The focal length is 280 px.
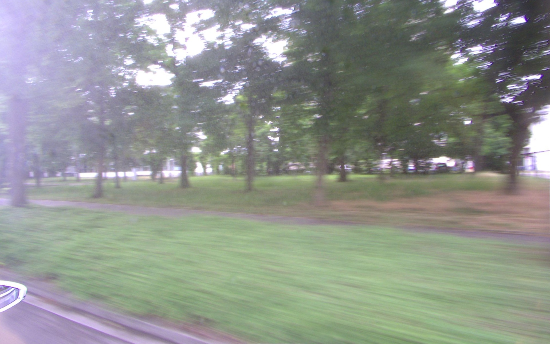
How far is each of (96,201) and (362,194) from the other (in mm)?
11511

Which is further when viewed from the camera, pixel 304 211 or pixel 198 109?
pixel 304 211

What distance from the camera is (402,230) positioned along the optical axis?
20.3ft

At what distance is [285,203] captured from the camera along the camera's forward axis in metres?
10.1

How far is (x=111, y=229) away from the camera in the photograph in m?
4.80

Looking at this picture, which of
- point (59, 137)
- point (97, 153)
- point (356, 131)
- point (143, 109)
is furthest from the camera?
point (97, 153)

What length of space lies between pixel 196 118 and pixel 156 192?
9690 millimetres

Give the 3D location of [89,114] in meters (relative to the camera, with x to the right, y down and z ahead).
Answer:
(-9.73, -3.18, 14.72)

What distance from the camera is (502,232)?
583cm

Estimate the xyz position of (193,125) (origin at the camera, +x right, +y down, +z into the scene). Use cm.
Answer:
(-218, -132, 751)

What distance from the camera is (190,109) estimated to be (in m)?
8.21

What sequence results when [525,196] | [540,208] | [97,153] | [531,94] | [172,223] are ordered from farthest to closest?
[97,153]
[525,196]
[531,94]
[540,208]
[172,223]

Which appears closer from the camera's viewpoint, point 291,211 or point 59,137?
point 291,211

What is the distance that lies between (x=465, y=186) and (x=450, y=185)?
0.64 metres

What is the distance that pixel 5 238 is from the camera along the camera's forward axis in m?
4.86

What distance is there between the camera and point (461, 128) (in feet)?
84.5

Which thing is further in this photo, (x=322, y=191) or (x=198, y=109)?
(x=322, y=191)

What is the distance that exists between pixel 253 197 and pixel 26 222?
25.1ft

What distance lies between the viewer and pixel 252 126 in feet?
50.6

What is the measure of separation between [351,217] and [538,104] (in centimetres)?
628

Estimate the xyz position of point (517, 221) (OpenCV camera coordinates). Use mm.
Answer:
(5594, 973, 6494)

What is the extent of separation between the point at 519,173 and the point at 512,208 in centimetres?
248

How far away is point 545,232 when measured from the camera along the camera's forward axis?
5650 millimetres
